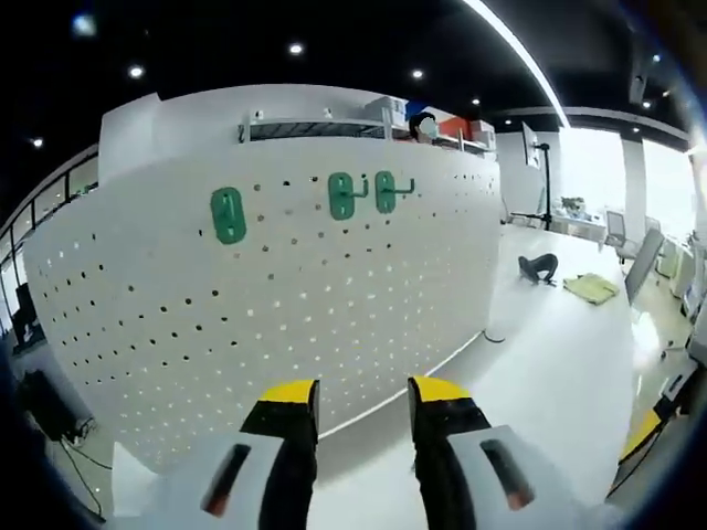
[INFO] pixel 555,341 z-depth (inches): 15
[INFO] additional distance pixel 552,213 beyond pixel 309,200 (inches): 82
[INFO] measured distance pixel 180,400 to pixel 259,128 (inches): 86
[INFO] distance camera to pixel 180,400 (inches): 6
